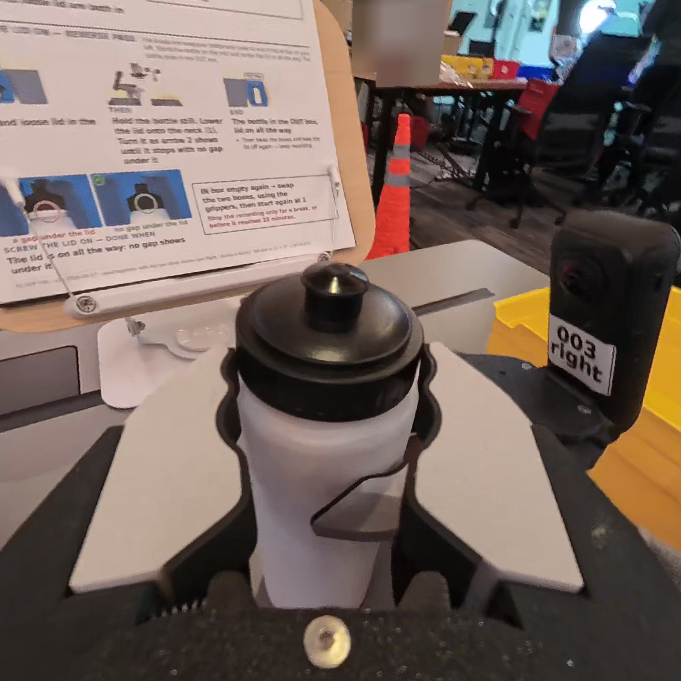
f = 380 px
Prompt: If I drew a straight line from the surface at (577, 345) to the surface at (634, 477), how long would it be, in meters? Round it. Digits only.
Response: 0.18

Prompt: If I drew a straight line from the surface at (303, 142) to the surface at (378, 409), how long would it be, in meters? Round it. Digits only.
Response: 0.31

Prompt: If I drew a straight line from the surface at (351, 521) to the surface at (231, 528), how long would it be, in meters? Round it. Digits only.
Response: 0.07

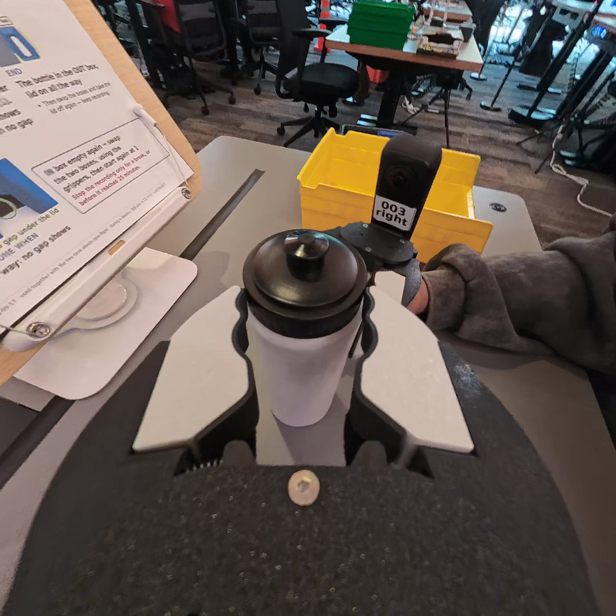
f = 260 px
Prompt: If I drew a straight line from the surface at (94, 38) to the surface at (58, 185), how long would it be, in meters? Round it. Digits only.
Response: 0.16

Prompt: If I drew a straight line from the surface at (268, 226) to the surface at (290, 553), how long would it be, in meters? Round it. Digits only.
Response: 0.48

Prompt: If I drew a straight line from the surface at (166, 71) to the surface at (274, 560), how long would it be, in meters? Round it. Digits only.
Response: 3.72

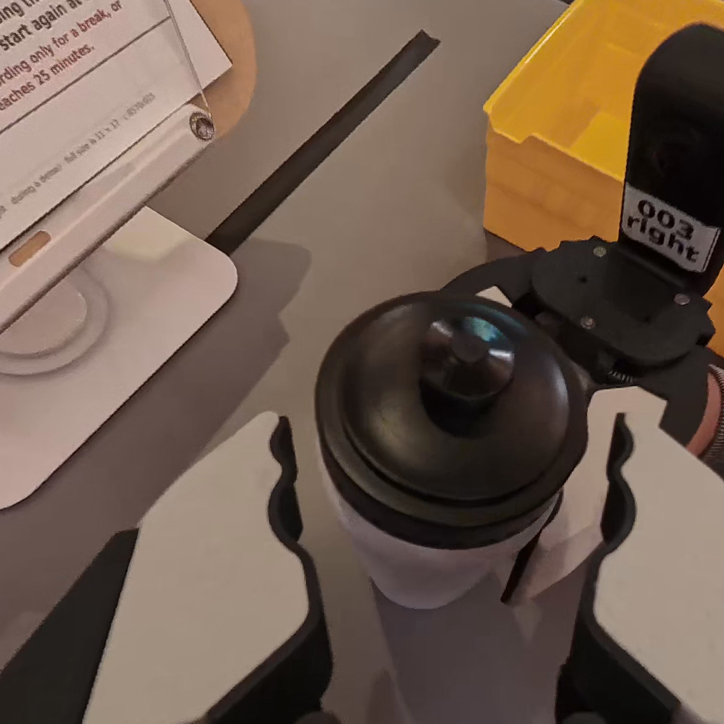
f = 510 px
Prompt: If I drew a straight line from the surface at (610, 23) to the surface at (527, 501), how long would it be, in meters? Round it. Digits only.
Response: 0.48

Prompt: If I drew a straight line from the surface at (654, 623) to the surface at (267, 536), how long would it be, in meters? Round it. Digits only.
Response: 0.06

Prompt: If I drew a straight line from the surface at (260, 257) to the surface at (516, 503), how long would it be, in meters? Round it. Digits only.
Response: 0.35

